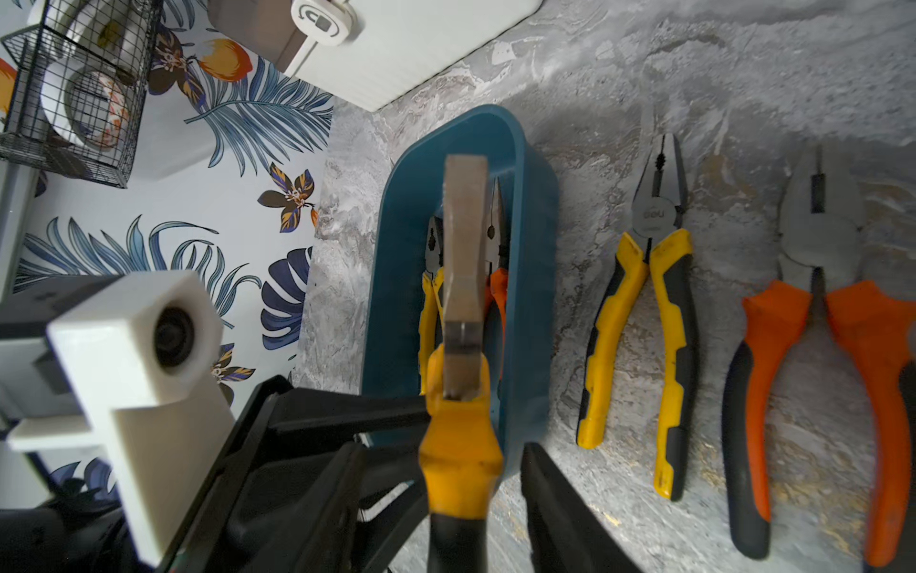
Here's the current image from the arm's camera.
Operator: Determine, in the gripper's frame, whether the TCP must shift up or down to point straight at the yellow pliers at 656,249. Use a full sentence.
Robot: For pointing at the yellow pliers at 656,249, the required vertical shift in gripper coordinates is up.
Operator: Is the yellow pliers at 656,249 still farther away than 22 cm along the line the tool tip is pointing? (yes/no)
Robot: no
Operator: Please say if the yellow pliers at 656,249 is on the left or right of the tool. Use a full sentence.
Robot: Relative to the gripper, the yellow pliers at 656,249 are on the right.
